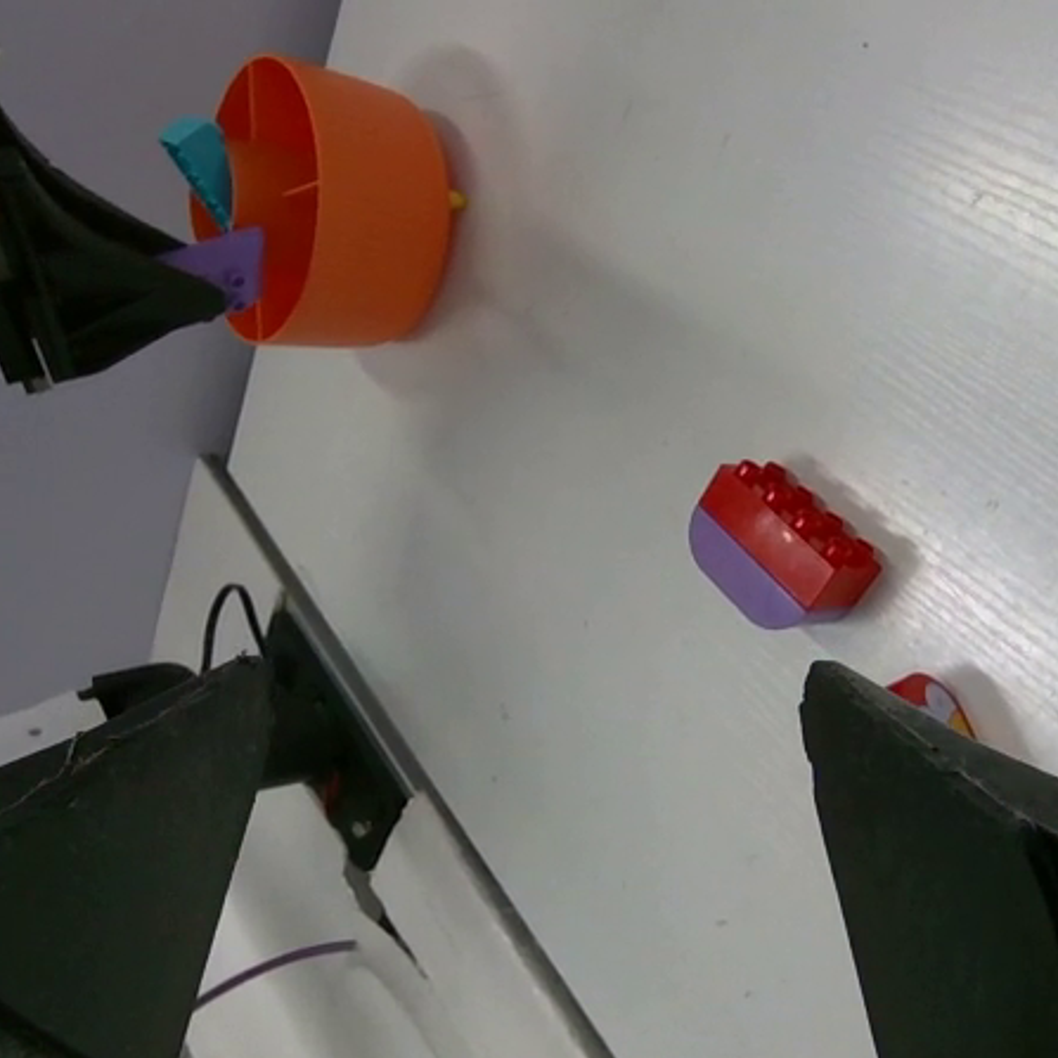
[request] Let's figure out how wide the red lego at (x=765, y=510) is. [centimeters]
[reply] 3.3 cm
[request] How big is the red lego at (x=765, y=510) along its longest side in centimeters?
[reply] 6.9 cm
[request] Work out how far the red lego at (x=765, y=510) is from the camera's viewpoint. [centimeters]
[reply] 33.5 cm
